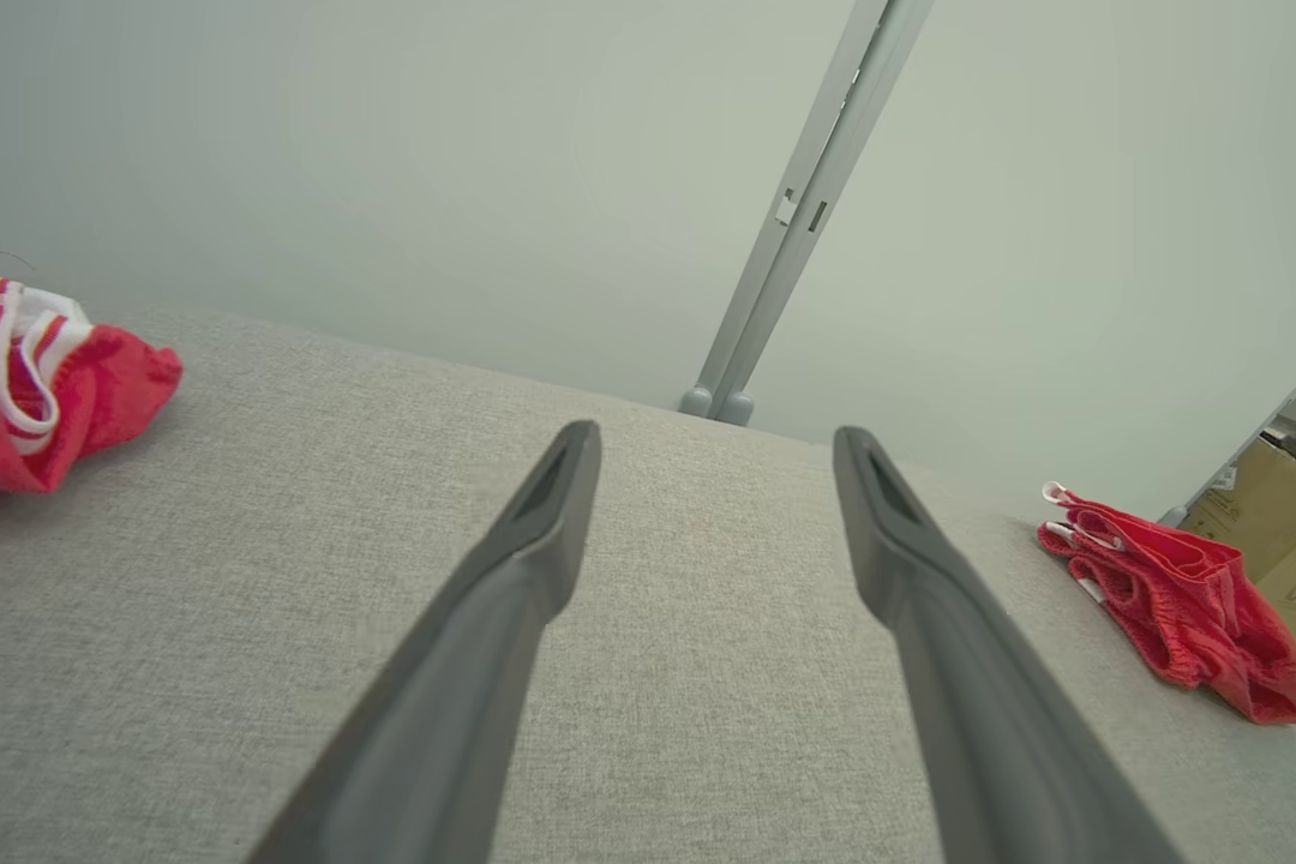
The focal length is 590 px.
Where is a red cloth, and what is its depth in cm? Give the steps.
Pixel: (1209, 634)
Edges: (1102, 504), (1293, 723)
Size in the image = √((1293 − 1102)² + (723 − 504)²) = 291 px
True size ≈ 17.9 cm
Depth = focal length × true size / size in the image = 590 × 17.9 / 291 = 36.3 cm
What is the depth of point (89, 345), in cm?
19.4
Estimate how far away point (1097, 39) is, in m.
0.580
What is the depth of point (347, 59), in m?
0.407
